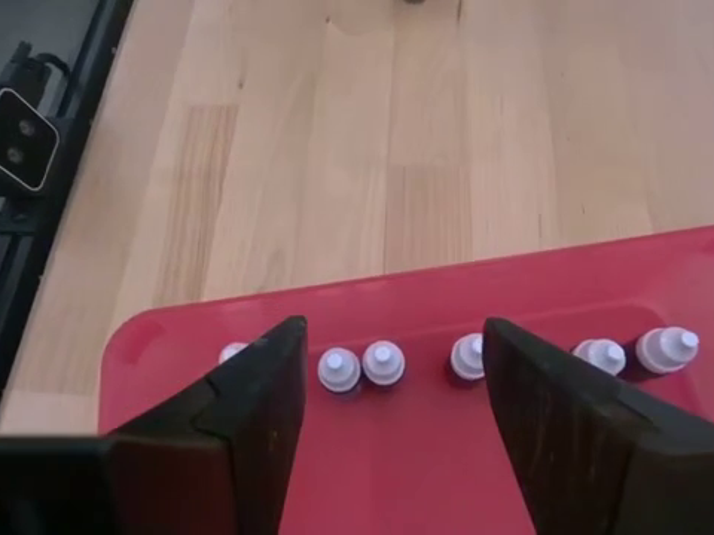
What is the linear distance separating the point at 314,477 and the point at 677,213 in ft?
0.76

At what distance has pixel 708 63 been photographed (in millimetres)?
291

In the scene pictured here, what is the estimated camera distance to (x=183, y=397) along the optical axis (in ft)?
0.23

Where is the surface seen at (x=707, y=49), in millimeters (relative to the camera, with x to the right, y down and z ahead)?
(216, -135, 295)

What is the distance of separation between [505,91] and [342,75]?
0.332 ft

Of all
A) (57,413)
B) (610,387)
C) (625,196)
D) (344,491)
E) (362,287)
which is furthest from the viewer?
(625,196)

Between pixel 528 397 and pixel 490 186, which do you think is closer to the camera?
pixel 528 397

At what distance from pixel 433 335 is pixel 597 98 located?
17.7 cm

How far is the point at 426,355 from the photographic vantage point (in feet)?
0.77

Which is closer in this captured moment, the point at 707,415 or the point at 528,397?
the point at 528,397

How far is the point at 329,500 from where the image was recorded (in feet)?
0.70

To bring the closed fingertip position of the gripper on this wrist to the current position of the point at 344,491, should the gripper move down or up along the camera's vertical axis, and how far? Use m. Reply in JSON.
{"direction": "down", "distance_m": 0.081}

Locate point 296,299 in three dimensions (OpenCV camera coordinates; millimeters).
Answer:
(-24, 13, 191)

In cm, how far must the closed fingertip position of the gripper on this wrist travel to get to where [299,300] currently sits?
9.0

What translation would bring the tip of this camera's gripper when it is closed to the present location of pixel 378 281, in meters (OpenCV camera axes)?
(-0.002, -0.013, 0.079)

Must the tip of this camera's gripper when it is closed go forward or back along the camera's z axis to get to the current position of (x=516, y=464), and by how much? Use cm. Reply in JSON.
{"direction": "back", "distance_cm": 2.1}

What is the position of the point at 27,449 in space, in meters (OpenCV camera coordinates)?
(-0.024, 0.013, 0.035)

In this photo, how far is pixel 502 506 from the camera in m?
0.21

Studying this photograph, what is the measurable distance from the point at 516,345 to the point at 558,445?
0.02 meters

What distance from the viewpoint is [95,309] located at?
0.26 m

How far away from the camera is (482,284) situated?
8.02 inches

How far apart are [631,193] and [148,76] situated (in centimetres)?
30.6

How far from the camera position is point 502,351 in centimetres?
9.3

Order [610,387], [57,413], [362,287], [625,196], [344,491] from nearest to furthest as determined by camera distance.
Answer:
[610,387] → [362,287] → [344,491] → [57,413] → [625,196]

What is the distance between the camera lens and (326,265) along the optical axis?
0.26m

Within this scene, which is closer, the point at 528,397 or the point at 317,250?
the point at 528,397

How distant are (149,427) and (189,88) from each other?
0.30m
